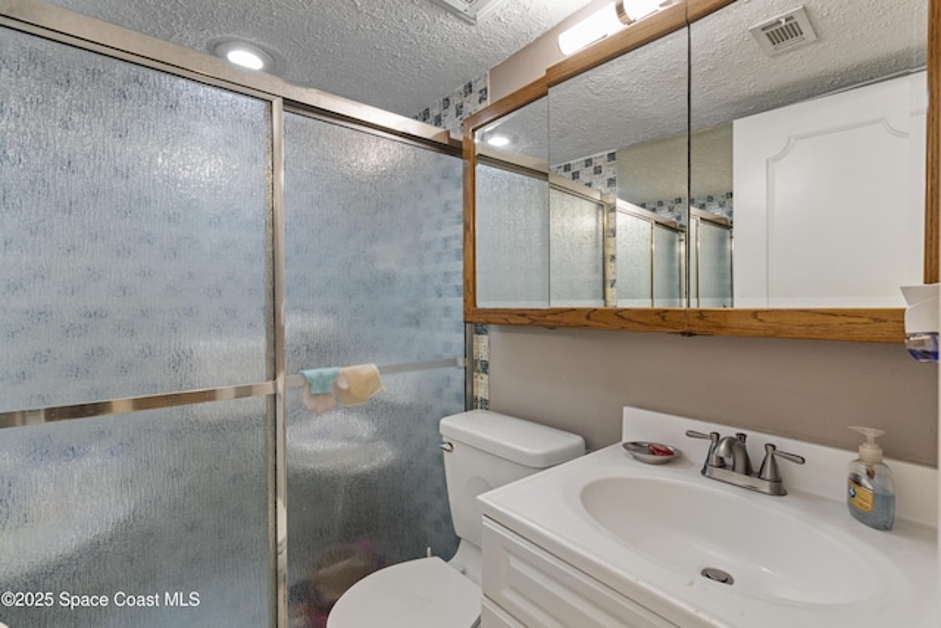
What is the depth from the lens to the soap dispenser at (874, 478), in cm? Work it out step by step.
Opposite edges: (871, 427), (871, 527)
True size parallel to the image plane ≈ 18.2 cm
Size in the image = 527 - 427 = 100 px
Focal length ≈ 430 px
Distance = focal length · true size / size in the image = 430 · 18.2 / 100 = 78.3 cm
